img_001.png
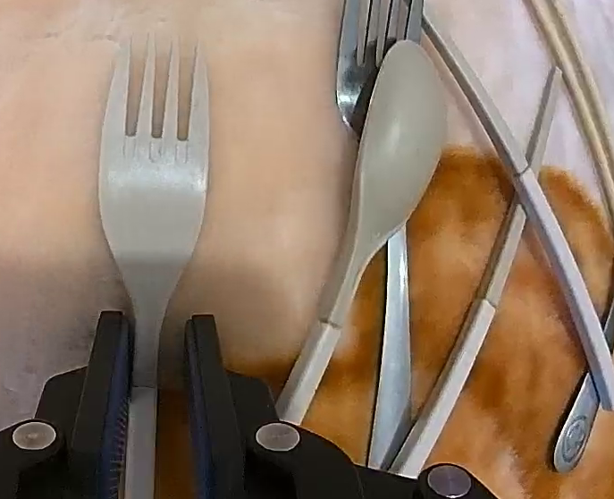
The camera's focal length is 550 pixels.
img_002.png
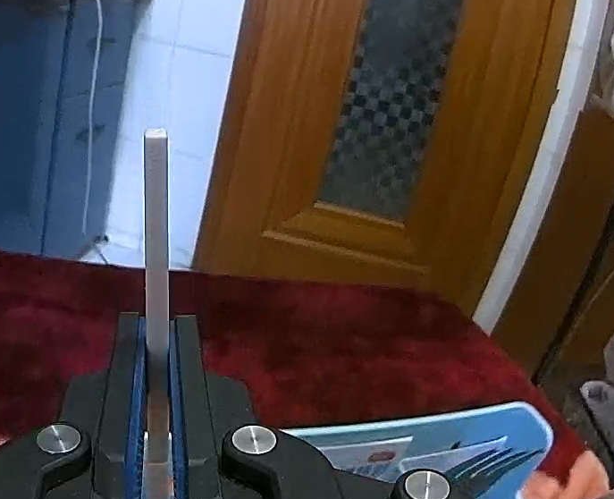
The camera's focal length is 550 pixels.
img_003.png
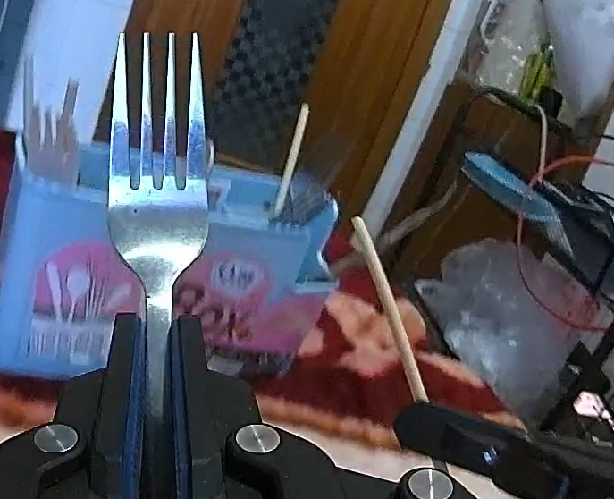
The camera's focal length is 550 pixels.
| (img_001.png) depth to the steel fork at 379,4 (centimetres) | 14 |
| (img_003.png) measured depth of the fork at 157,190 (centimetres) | 15 |
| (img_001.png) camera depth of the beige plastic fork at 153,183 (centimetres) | 12 |
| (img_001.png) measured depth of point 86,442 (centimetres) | 8 |
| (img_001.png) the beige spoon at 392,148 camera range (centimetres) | 13 |
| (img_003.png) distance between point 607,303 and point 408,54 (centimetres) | 125 |
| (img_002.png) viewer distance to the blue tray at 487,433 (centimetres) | 23 |
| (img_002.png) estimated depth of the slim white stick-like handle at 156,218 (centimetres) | 10 |
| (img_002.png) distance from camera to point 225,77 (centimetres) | 142 |
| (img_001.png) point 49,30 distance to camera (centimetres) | 11 |
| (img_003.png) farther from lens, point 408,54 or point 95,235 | point 408,54 |
